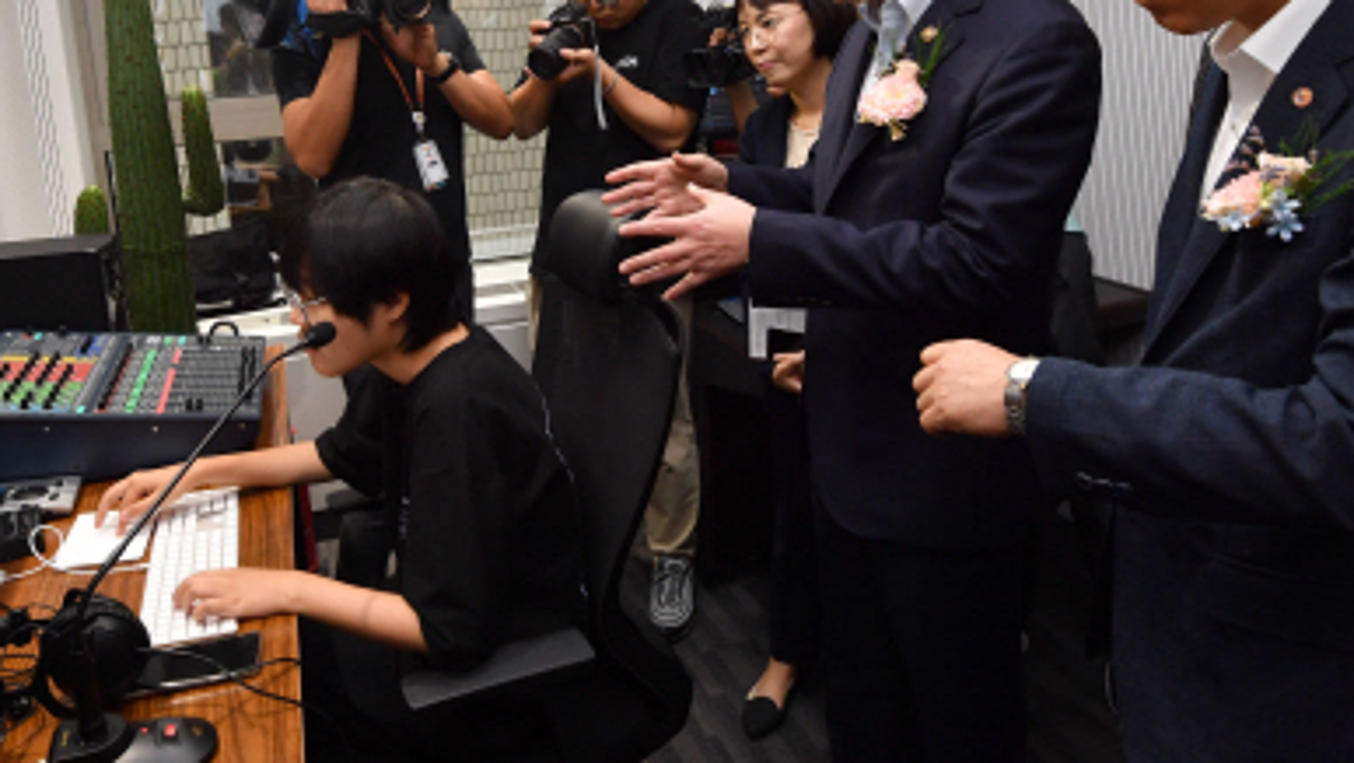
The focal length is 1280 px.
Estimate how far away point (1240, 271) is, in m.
1.187
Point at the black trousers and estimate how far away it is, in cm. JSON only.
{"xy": [792, 533], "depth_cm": 245.3}
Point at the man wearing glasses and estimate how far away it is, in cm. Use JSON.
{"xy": [617, 134], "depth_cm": 277.0}
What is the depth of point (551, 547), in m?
1.649
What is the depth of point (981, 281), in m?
1.527
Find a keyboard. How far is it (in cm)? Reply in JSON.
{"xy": [187, 558], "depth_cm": 165.1}
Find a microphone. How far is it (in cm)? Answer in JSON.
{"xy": [127, 649], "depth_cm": 132.4}
